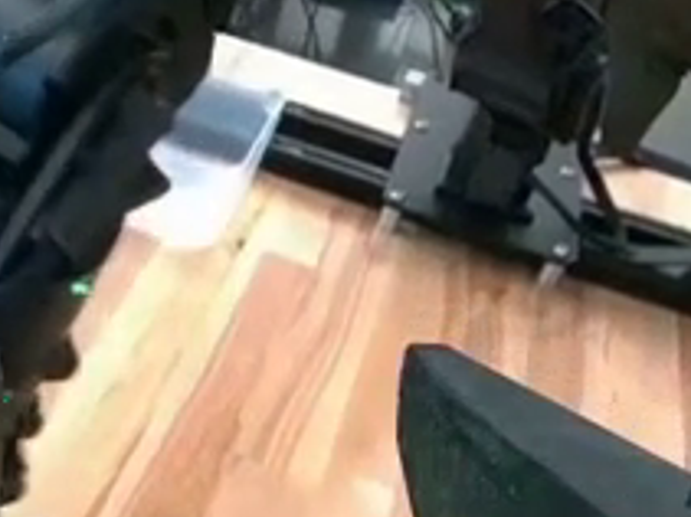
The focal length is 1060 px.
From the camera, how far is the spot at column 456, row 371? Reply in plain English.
In camera coordinates, the spot at column 456, row 371 has a depth of 10.1cm.
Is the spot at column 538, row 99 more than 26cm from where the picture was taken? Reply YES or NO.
YES.
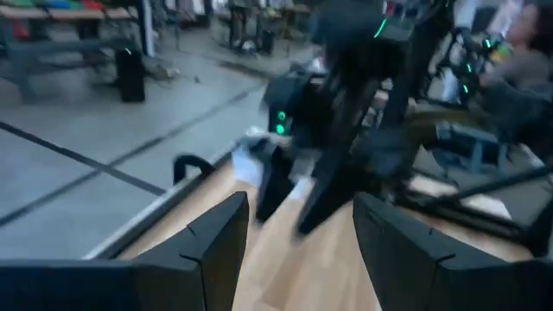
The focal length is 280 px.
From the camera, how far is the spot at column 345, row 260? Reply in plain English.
In camera coordinates, the spot at column 345, row 260 has a depth of 51.5cm.
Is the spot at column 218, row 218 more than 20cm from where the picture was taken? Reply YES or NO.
NO.
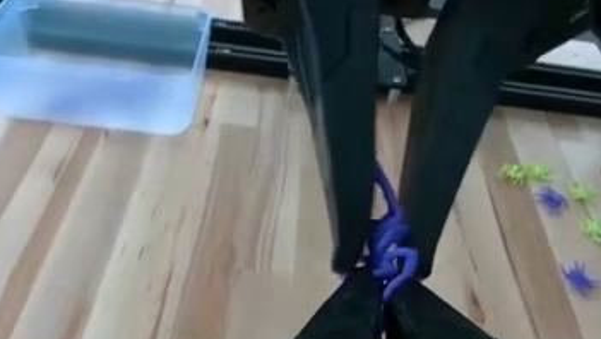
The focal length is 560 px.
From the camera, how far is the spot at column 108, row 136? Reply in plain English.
In camera coordinates, the spot at column 108, row 136 has a depth of 50.6cm.
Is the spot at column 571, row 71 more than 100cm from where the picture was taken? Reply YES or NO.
NO.
